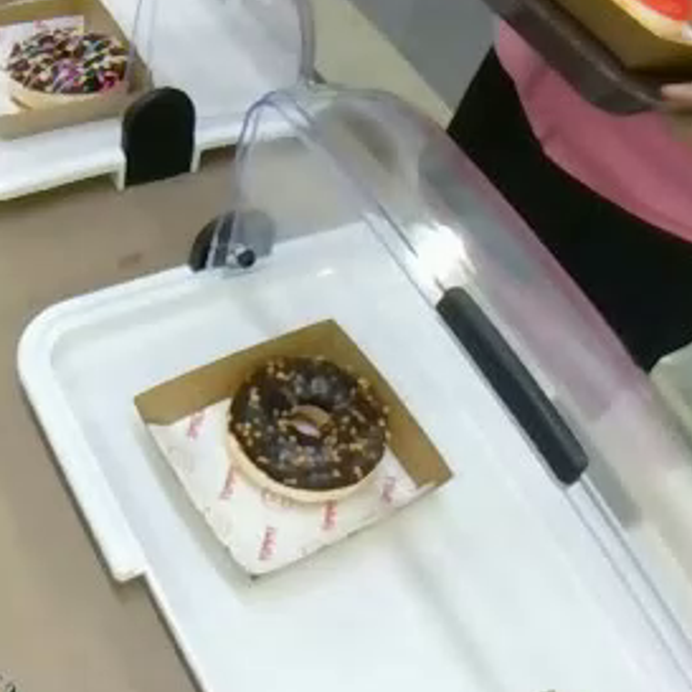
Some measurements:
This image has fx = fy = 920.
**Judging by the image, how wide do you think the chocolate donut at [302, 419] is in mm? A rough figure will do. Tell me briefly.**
92 millimeters or so.

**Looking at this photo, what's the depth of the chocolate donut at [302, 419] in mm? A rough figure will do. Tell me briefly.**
Its depth is about 527 millimeters.

